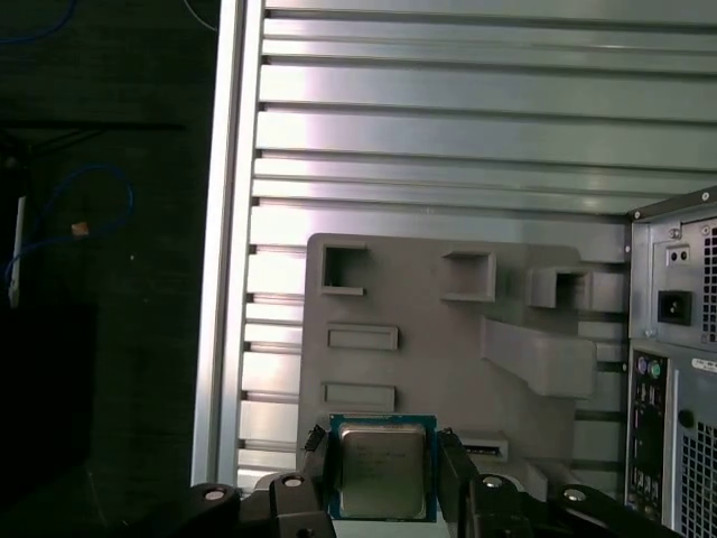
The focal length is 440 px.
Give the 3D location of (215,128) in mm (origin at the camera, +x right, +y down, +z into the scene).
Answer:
(-120, -122, 369)

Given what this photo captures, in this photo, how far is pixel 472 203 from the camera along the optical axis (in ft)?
1.186

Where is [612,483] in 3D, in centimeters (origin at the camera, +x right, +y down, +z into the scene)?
(20.3, 16.8, 35.1)

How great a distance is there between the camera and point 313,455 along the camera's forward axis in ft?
0.425

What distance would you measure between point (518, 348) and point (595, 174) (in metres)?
0.190

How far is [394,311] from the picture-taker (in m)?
0.353

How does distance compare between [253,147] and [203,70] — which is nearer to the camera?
[253,147]

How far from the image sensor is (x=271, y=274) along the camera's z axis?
0.364 meters

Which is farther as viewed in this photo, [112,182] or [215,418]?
[112,182]

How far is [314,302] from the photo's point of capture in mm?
355

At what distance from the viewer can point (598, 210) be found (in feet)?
1.176

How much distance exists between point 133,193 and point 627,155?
1.239 meters

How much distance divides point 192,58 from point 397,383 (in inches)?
49.41

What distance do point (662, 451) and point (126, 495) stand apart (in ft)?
4.378

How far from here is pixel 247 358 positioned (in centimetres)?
36.3

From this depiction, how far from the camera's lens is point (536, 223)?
0.359 metres

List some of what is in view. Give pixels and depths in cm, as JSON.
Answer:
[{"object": "cpu", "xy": [380, 469], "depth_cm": 14.5}, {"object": "grey fixture plate", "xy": [426, 348], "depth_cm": 35.1}]
